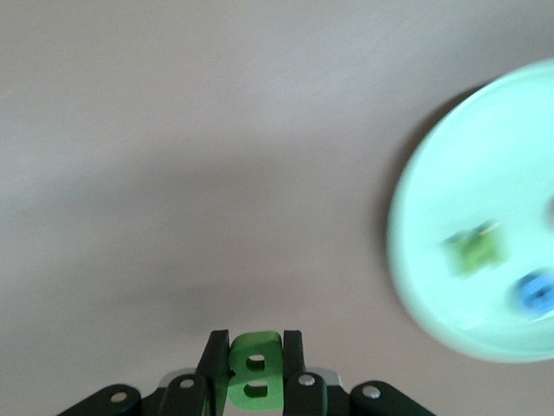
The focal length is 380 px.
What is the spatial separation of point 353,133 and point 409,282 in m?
0.11

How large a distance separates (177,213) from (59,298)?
11.1 cm

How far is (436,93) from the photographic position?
9.65 inches

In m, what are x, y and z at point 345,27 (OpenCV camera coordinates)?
(0.043, -0.112, 0.236)

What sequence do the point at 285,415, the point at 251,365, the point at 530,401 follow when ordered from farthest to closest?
the point at 530,401
the point at 251,365
the point at 285,415

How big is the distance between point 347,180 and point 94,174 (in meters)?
0.17

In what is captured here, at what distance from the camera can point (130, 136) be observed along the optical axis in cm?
24.9

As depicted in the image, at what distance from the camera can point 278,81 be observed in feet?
0.80

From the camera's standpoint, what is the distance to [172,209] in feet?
0.86

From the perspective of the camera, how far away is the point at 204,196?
0.851ft

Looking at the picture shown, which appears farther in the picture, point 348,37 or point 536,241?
point 536,241

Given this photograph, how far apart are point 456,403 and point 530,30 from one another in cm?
27.9

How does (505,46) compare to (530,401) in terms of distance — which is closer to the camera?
(505,46)

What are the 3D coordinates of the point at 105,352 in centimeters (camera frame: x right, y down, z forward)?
(-13.1, 11.0, 28.6)

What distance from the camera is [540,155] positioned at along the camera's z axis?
0.829ft

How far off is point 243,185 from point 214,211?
28 millimetres

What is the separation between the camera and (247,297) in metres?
0.28

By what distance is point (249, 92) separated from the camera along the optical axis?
0.24m

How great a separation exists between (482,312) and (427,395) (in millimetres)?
85

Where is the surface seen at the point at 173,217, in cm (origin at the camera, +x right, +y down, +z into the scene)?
(-7.2, 0.6, 26.2)

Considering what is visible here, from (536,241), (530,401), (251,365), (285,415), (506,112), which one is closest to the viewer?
(285,415)

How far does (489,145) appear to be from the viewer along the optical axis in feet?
0.82
